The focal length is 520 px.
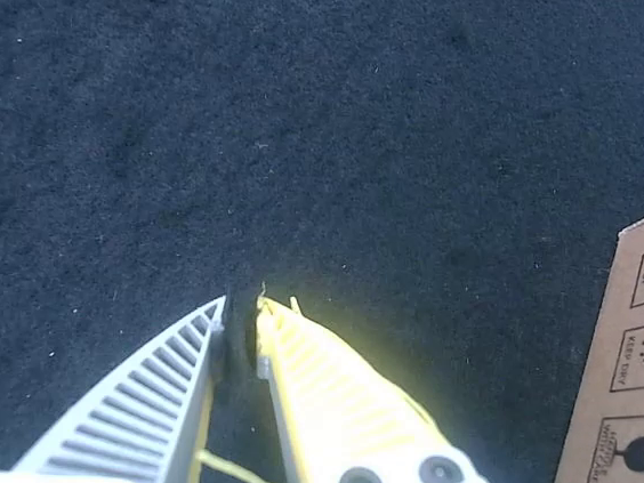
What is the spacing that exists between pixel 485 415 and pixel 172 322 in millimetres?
106

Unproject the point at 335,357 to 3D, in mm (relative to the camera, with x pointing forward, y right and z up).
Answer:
(107, 3, -24)

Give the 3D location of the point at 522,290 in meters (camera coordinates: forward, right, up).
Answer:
(0.194, 0.072, -0.018)

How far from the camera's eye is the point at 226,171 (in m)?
0.183

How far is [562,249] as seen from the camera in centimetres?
20.4

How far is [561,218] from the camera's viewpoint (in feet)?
0.687

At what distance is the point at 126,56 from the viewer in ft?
0.622

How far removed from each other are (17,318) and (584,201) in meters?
0.209

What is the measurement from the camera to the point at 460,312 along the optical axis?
0.185 meters

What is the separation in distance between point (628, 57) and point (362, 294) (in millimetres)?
181

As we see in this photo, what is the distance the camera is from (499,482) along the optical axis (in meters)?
0.168

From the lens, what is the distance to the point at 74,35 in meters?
0.188

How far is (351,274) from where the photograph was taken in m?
0.180

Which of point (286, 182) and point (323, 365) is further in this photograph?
point (286, 182)

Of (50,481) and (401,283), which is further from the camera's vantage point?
(401,283)

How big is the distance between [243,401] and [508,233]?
0.117 m
